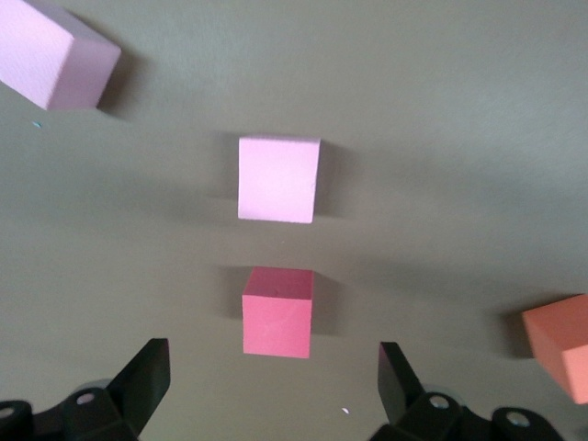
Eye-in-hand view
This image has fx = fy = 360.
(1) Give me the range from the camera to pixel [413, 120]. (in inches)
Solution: About 12.0 inches from the camera.
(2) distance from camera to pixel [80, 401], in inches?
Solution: Maybe 4.0 inches.
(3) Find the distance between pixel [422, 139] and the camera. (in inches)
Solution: Looks like 12.2 inches.
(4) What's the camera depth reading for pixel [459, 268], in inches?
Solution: I'd say 13.5 inches.
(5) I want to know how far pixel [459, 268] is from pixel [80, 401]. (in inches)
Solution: The distance is about 12.9 inches.
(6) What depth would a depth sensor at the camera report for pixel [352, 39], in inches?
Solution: Approximately 11.4 inches.
